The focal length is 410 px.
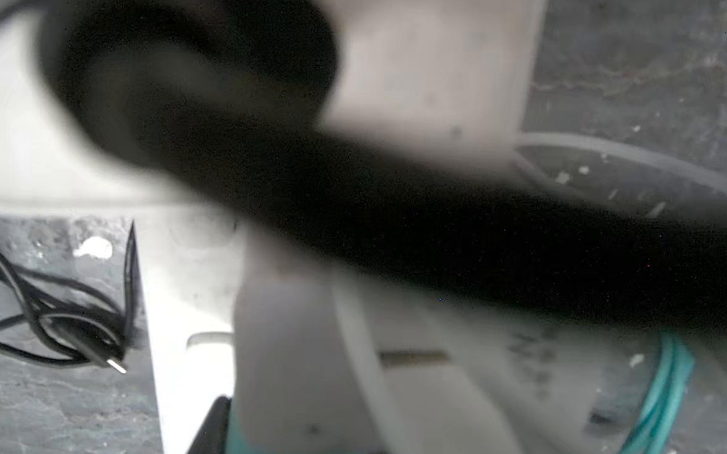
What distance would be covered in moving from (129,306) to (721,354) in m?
0.23

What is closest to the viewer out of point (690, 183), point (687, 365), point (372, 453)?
point (372, 453)

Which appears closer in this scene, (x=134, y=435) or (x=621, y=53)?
(x=621, y=53)

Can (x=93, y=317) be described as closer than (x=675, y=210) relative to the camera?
Yes

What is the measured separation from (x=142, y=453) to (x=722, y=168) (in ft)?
0.77

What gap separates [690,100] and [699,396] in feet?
0.40

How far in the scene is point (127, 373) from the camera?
148 mm

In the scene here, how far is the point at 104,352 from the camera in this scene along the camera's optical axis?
142 millimetres

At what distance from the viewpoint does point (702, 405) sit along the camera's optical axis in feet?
0.66

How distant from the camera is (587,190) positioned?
149 mm

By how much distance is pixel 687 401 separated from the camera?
0.657 feet

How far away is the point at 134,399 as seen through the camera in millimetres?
153

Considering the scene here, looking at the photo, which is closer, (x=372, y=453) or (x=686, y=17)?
(x=372, y=453)

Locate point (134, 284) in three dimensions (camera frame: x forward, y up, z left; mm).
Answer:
(134, -19, 79)

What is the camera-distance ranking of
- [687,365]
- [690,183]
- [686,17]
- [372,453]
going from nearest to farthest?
[372,453]
[686,17]
[690,183]
[687,365]

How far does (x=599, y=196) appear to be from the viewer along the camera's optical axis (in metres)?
0.15

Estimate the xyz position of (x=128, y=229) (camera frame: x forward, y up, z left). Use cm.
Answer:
(12.5, -0.1, 7.7)

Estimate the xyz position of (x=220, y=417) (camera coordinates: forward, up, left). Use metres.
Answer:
(0.086, -0.037, 0.031)

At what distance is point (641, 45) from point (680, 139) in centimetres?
3.4

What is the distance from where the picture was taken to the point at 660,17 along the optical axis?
0.421 feet

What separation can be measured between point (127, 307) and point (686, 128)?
192 millimetres

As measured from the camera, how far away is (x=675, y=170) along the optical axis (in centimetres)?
15.2

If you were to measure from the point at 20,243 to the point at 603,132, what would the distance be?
0.627 ft
